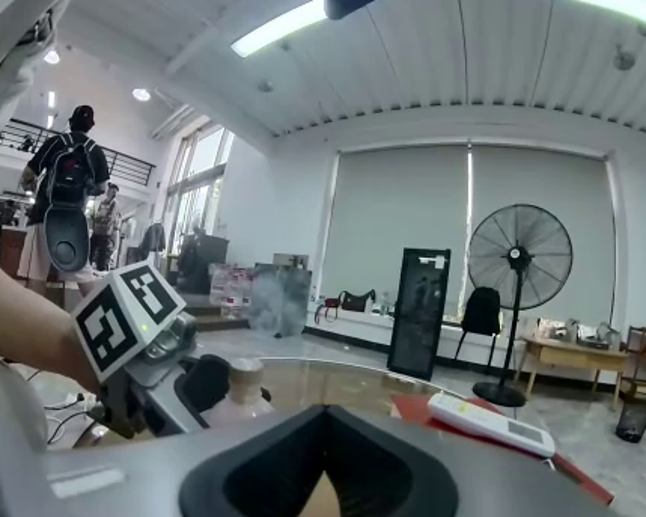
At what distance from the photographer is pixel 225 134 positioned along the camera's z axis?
17.284 feet

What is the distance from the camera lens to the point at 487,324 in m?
1.819

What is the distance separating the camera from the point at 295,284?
263.7cm

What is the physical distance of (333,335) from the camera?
8.613 ft

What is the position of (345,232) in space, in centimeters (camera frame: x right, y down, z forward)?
(29.4, -33.8, 296.5)

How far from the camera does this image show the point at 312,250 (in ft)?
9.801

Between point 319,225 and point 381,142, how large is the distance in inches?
53.87

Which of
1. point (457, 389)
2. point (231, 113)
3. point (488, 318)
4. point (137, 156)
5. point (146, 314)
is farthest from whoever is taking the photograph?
point (137, 156)

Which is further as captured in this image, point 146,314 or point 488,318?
point 488,318

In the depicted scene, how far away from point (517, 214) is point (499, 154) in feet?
4.482

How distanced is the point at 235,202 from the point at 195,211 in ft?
7.112

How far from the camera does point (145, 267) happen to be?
180 mm

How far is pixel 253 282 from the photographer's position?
8.731ft

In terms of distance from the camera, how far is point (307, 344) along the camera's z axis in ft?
7.528

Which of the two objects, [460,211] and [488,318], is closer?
[488,318]

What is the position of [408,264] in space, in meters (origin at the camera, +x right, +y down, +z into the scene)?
(0.708, 0.038, 1.798)

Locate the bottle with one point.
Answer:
(246,382)

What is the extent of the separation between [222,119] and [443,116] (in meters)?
2.788
